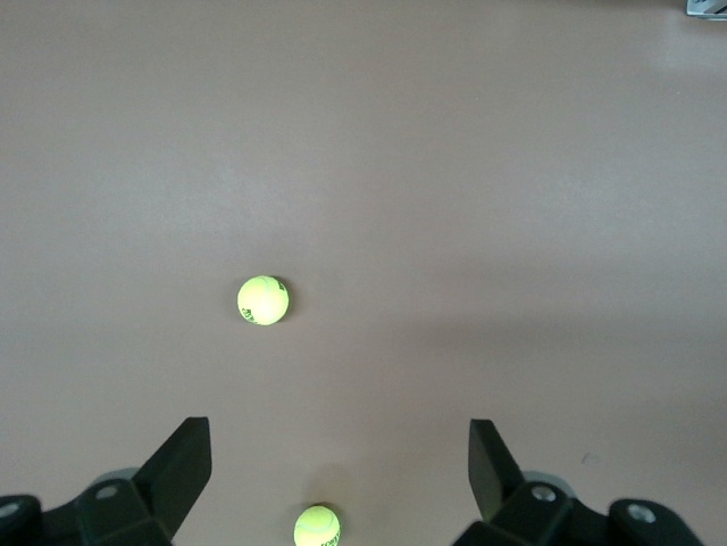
- Is the tennis ball at <264, 300> leftward or rightward of the gripper? Reply in plain English.
- Easy: left.
- 70 cm forward along the gripper axis — would that still leave it short of the tennis ball at <264, 300>?
- Nope.
